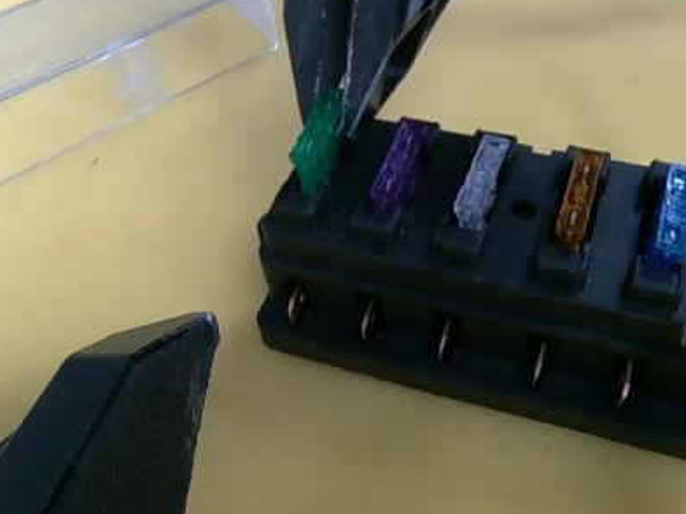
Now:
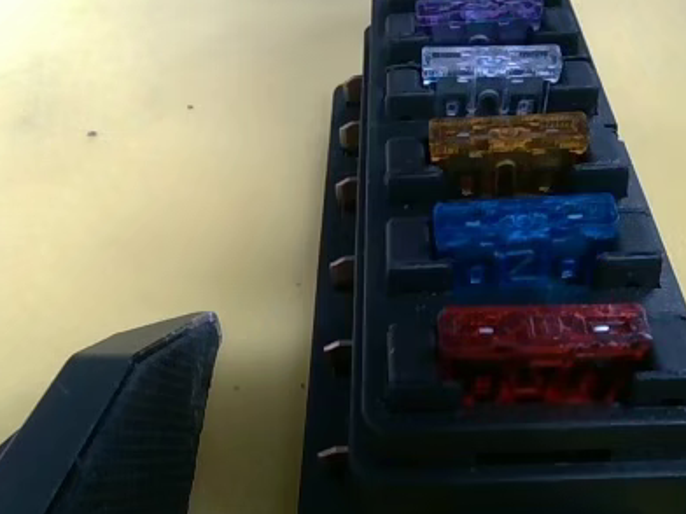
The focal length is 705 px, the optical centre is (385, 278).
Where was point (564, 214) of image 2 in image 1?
moved
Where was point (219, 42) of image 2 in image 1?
hidden
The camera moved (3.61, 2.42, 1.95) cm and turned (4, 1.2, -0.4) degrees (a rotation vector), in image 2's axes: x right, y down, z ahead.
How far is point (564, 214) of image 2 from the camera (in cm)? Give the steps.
In image 1: it moved, so can't triangulate
Depth ≈ 8.7 cm
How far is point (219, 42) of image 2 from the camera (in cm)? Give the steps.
In image 1: hidden, so can't triangulate
Depth ≈ 18.1 cm
